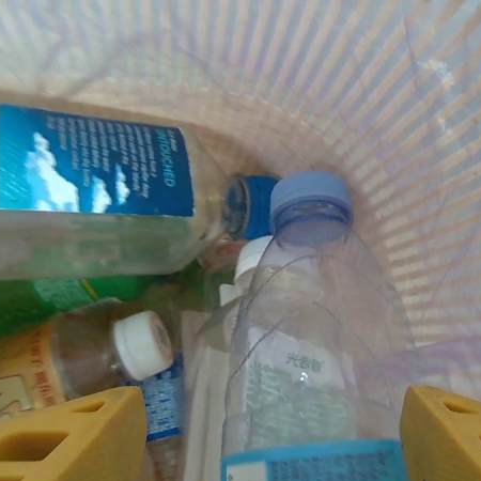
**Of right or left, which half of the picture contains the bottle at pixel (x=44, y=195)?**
left

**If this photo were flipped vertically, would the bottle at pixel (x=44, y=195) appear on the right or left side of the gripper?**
left

